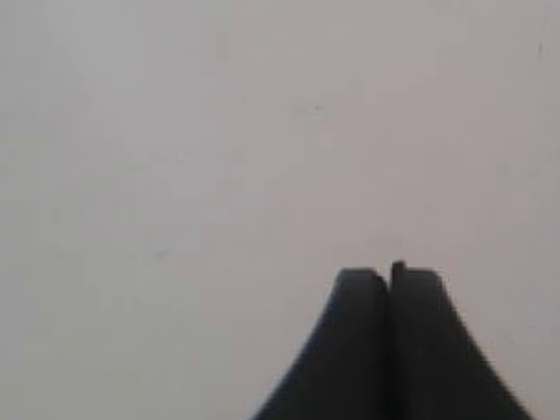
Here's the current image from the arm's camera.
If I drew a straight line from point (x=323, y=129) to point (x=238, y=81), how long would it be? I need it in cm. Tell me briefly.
The distance is about 4.5cm.
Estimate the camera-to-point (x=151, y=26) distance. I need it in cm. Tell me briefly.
Looks like 37.7cm.
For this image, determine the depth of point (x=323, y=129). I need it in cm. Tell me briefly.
32.0cm, roughly.
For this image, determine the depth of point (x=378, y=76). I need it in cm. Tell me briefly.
That's 33.3cm.
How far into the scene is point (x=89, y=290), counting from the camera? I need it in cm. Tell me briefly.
Depth: 29.4cm.
